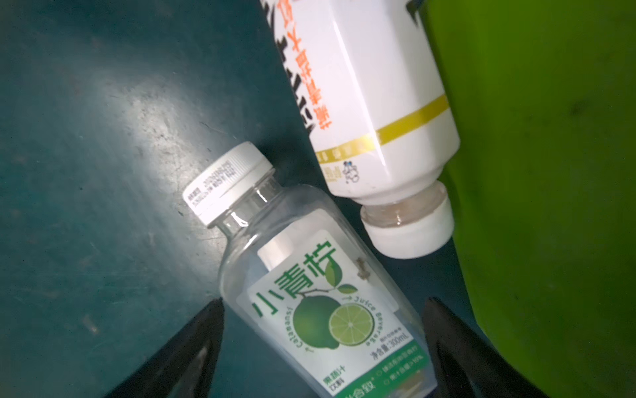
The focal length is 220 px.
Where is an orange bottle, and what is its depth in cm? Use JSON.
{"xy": [372, 103], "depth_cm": 7.3}
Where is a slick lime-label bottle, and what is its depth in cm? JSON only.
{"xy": [310, 275], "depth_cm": 10.6}
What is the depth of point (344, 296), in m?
0.11
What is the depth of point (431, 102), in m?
0.07
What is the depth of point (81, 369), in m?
0.15
